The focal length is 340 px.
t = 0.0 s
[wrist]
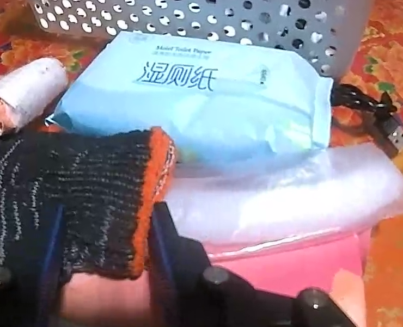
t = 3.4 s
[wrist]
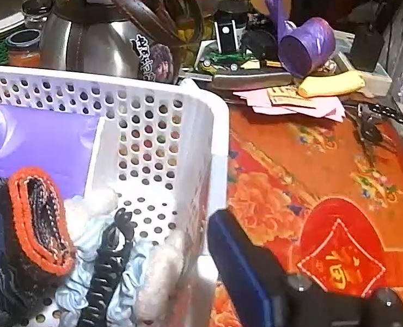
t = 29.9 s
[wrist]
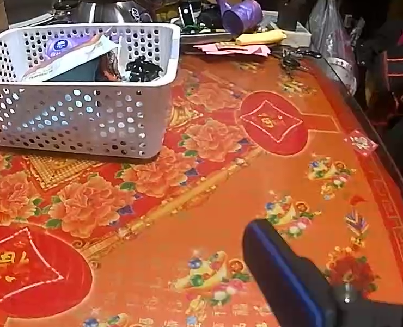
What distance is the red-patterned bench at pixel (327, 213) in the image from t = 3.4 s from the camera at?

I'd estimate 351 millimetres.

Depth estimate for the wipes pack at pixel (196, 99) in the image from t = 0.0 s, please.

I'd estimate 165 millimetres.

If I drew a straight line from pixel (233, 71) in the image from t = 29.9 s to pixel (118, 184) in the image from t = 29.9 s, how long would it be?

Just about 366 millimetres.

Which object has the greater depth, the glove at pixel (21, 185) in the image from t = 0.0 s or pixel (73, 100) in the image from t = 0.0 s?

That's pixel (73, 100) in the image from t = 0.0 s.

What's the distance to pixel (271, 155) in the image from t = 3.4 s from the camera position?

400 millimetres.

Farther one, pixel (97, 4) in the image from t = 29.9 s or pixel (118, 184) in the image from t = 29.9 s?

Pixel (97, 4) in the image from t = 29.9 s is farther.

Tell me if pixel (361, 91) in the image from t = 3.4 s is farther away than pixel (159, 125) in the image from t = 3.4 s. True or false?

true

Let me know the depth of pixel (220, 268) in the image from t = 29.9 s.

Roughly 331 millimetres from the viewpoint.

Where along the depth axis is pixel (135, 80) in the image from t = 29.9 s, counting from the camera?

I'd estimate 413 millimetres.

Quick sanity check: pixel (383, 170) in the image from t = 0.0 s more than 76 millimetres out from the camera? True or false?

true

